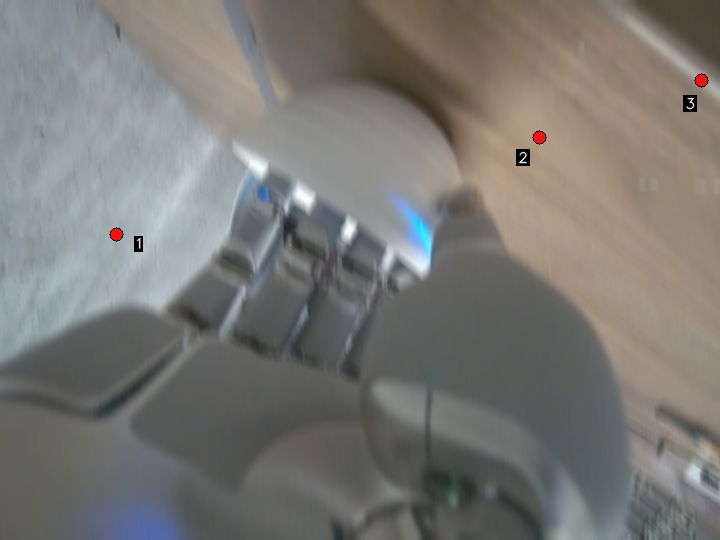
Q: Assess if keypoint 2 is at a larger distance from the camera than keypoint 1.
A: no
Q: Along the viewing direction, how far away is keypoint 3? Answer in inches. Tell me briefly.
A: Maybe 3.4 inches.
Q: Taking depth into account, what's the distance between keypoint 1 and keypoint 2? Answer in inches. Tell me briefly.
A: Around 25.8 inches, point to point.
